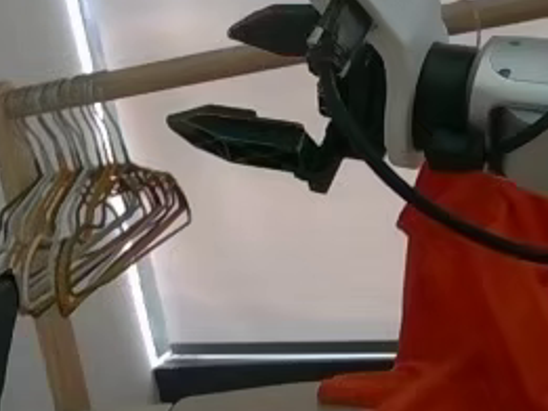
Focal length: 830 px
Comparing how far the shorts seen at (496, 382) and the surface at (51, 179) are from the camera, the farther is the surface at (51, 179).
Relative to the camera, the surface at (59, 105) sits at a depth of 74.7 cm.
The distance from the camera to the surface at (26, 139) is 76.1 cm.
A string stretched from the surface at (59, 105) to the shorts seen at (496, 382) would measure 44.2 cm.
